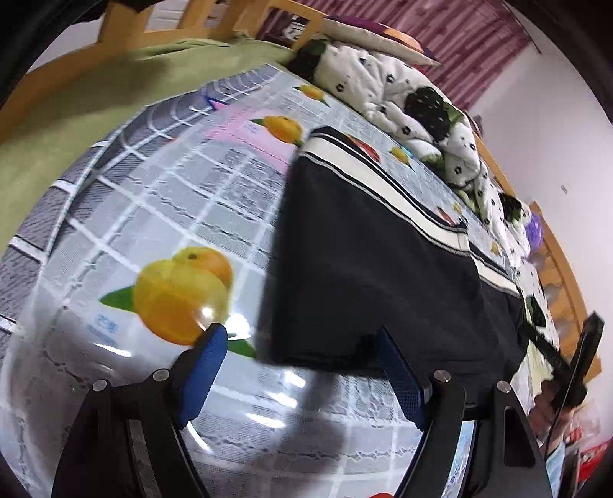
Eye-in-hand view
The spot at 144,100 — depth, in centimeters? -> 16.6 centimeters.
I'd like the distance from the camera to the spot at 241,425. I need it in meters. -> 0.090 meters.
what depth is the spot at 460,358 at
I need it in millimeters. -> 178 millimeters.
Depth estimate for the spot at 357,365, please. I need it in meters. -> 0.124 meters.
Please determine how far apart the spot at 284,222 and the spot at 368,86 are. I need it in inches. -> 22.3 inches.
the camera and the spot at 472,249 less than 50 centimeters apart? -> Yep.
